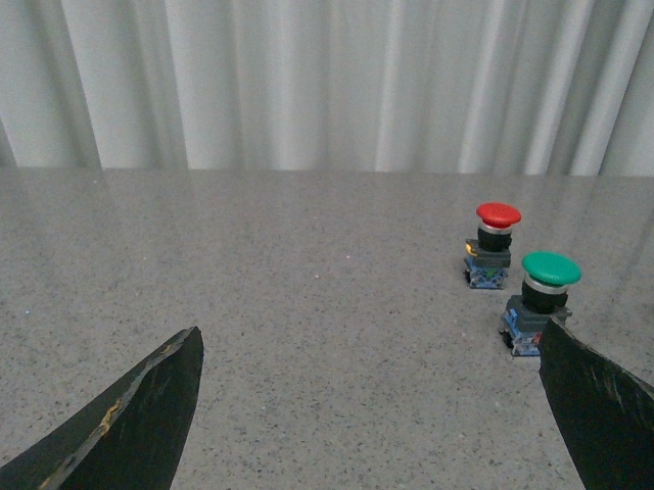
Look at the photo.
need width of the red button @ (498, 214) About 3.6 cm.
